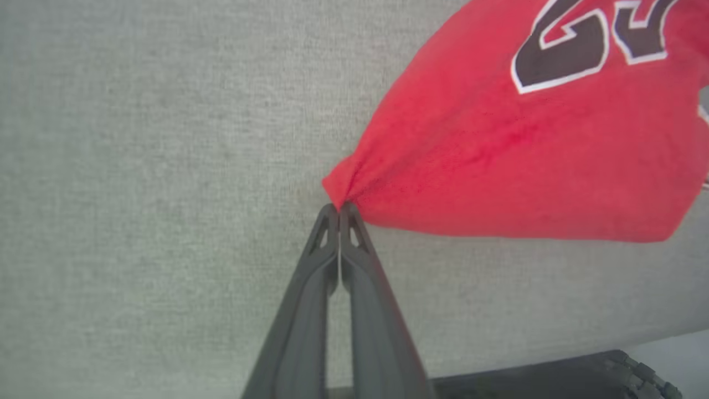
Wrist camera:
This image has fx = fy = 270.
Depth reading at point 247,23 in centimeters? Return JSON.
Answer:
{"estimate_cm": 15.2}
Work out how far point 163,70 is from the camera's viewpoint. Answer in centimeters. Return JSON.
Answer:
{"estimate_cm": 14.2}
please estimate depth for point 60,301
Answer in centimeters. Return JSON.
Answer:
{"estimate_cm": 12.7}
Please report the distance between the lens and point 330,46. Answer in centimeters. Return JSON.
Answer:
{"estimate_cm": 15.4}
